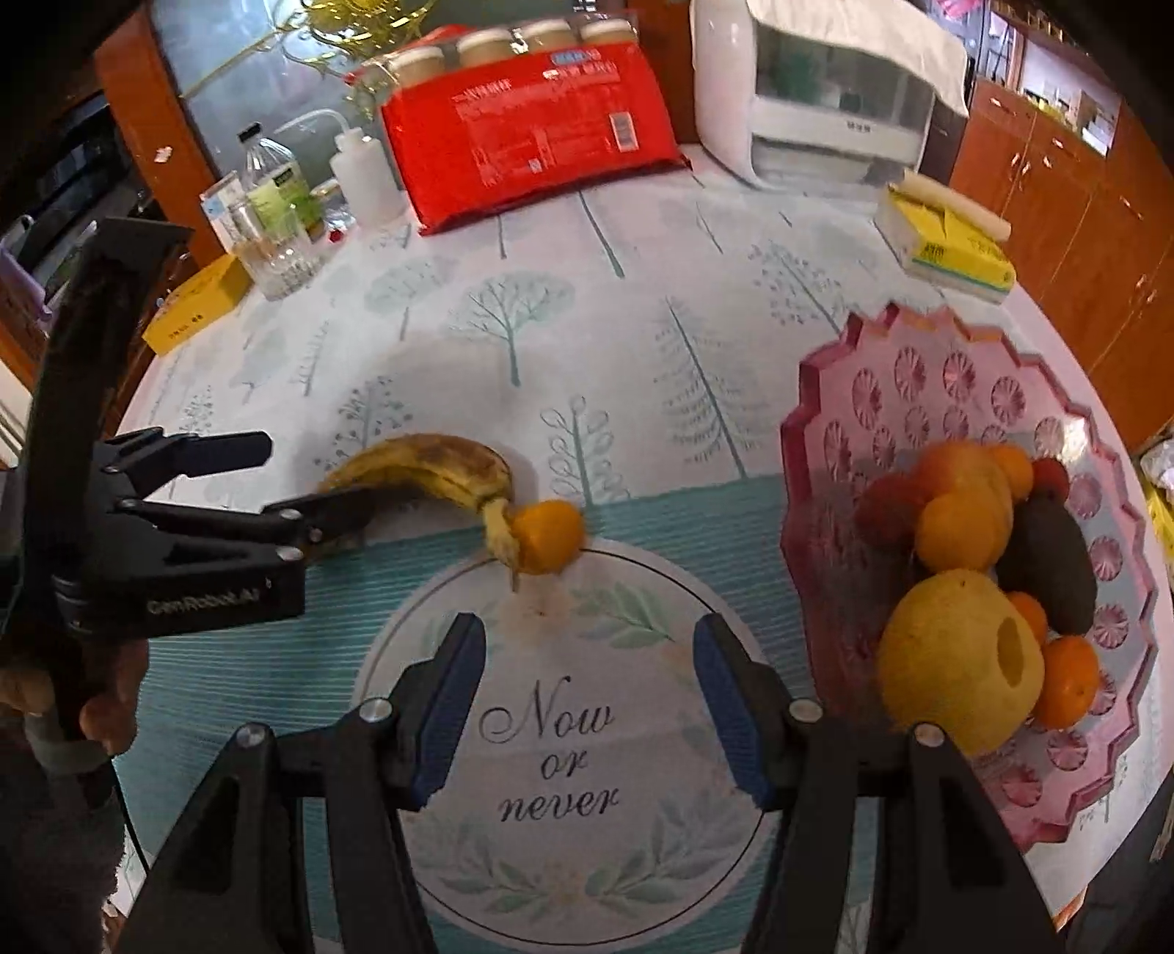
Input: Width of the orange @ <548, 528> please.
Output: 3.0 centimetres
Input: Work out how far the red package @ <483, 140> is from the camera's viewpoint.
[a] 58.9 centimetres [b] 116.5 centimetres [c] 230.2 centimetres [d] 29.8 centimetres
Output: [d]
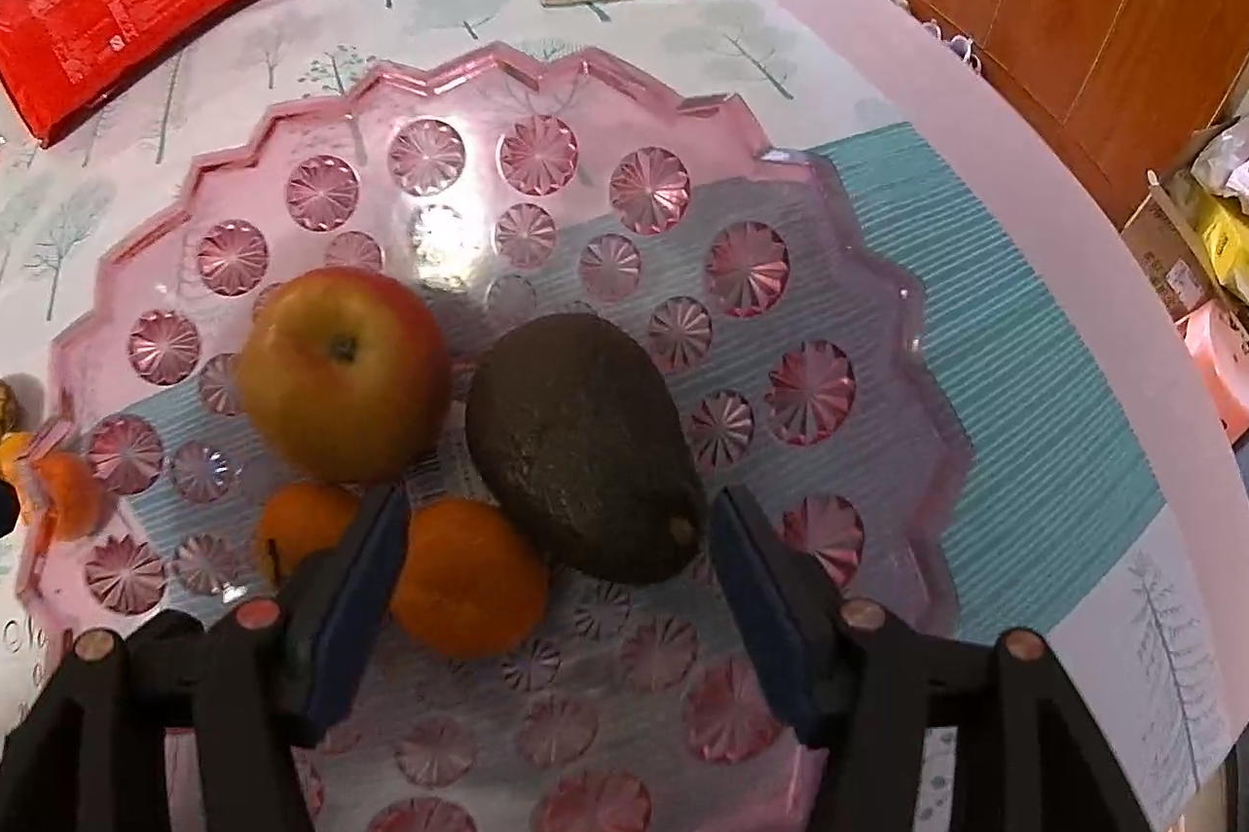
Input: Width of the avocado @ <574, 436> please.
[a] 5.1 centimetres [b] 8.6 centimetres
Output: [a]
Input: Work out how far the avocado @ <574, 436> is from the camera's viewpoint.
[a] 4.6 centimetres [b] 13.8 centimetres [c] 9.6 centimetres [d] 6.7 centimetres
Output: [b]
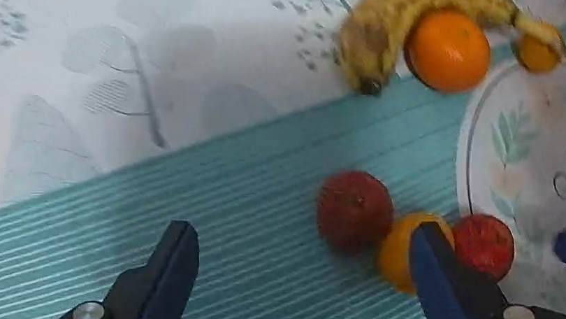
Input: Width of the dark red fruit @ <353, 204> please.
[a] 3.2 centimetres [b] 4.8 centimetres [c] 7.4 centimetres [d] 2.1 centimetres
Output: [a]
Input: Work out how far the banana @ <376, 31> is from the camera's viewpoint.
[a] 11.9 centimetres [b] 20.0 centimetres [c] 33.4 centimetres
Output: [b]
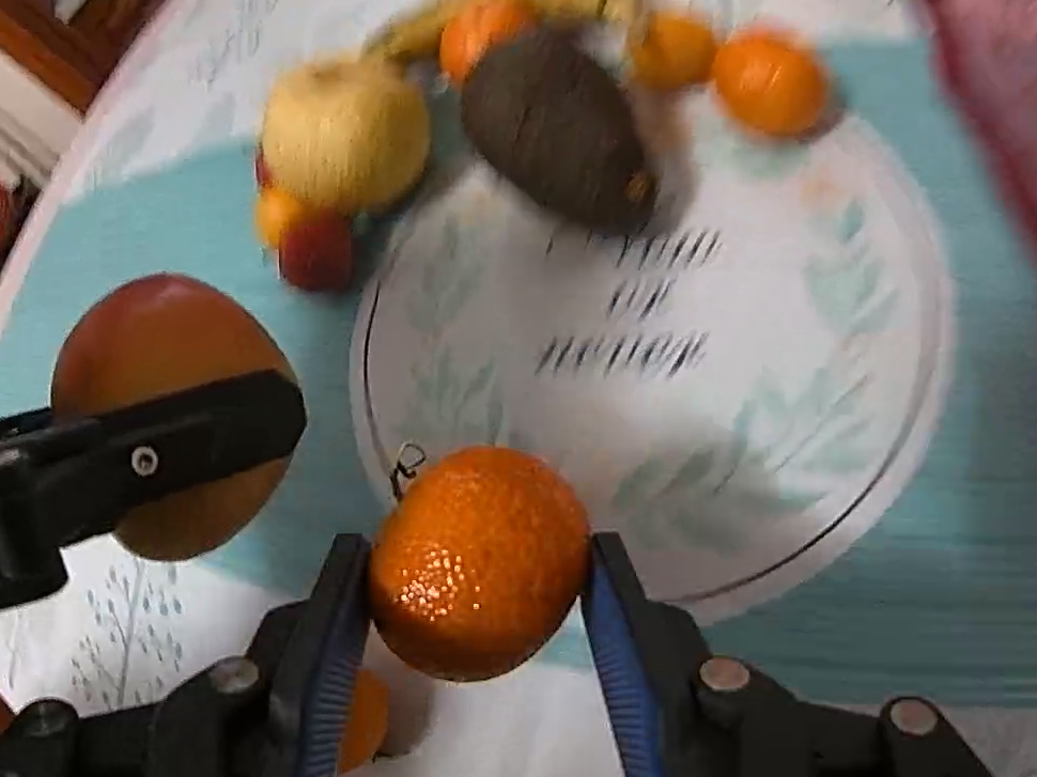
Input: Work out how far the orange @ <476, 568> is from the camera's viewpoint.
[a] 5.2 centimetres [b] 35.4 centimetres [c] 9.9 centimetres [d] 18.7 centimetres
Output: [c]
